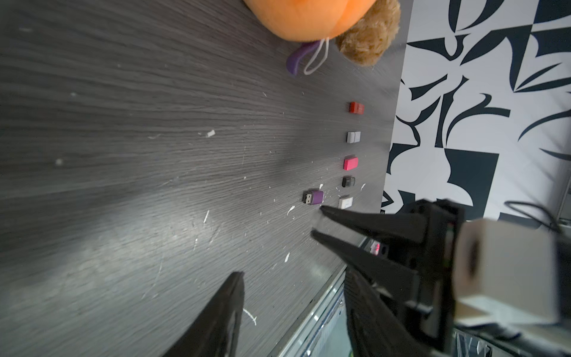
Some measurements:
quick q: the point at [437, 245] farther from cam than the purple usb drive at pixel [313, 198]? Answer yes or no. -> no
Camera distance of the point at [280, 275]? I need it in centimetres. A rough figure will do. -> about 24 centimetres
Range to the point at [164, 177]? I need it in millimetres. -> about 118 millimetres
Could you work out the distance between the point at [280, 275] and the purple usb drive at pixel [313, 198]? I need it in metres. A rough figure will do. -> about 0.10 metres
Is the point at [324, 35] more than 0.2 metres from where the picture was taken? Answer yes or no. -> no
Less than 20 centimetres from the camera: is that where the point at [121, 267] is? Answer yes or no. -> yes
